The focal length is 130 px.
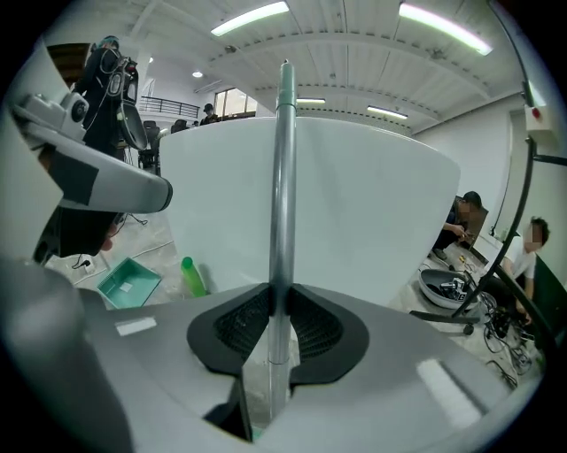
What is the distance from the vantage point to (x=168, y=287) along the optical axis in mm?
438

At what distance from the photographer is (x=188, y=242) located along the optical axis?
0.38 meters

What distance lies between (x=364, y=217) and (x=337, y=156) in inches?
3.43

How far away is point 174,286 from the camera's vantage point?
452 mm

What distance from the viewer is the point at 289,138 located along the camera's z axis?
101 mm

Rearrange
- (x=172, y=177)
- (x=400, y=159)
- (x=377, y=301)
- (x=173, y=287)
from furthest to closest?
1. (x=173, y=287)
2. (x=172, y=177)
3. (x=377, y=301)
4. (x=400, y=159)

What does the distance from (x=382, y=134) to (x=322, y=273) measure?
22.4cm

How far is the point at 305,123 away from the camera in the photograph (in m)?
0.15

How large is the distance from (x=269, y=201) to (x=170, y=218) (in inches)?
16.11

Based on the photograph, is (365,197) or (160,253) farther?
(160,253)

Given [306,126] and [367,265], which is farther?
[367,265]

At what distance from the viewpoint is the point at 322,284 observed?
226mm

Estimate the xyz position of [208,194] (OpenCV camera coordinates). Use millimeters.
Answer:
(-160, -64, 264)

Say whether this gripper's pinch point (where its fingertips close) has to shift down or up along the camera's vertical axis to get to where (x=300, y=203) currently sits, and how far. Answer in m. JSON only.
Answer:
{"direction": "up", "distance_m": 0.083}

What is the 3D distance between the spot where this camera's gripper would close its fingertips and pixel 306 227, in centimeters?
11.3

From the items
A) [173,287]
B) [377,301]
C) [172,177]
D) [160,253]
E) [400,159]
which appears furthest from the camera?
[160,253]

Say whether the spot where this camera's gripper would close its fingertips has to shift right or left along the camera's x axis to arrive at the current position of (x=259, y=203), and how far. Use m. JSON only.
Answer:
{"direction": "left", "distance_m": 0.032}

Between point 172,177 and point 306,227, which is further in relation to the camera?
point 172,177

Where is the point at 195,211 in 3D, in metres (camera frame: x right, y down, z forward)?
(-0.223, -0.032, 0.305)

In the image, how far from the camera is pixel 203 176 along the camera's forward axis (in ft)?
0.83

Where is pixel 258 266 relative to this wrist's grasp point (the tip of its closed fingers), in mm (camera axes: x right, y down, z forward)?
(-45, 41, 171)

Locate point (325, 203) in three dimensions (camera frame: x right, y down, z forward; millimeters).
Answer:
(60, -27, 177)

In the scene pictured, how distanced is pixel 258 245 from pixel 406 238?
0.810 feet

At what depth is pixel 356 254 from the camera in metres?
0.18

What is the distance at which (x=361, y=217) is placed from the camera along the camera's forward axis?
16.3 centimetres

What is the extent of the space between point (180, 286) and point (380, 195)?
0.72 meters

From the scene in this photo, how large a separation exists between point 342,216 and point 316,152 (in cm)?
9.2
